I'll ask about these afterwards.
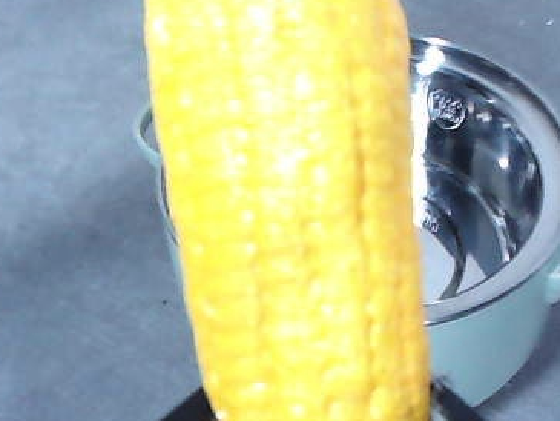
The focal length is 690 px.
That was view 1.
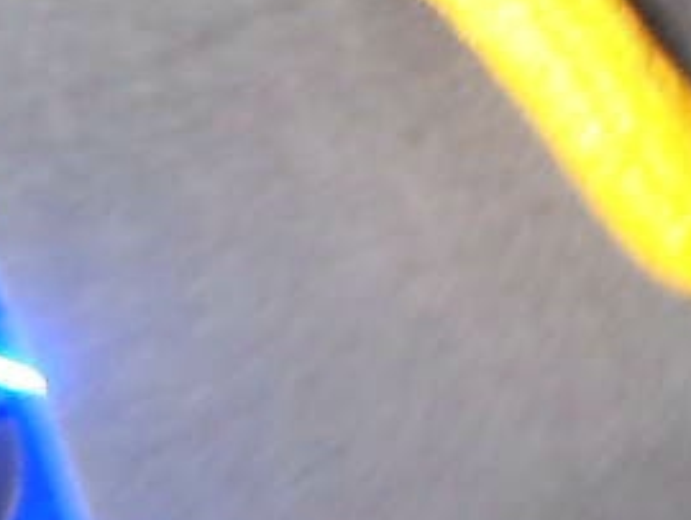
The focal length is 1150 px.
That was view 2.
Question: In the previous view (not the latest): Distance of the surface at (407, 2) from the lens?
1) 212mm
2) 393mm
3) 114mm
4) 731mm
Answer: 4

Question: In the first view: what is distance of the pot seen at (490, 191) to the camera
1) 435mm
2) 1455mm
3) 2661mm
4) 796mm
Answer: 1

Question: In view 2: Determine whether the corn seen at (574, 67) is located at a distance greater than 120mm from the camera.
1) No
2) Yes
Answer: 2

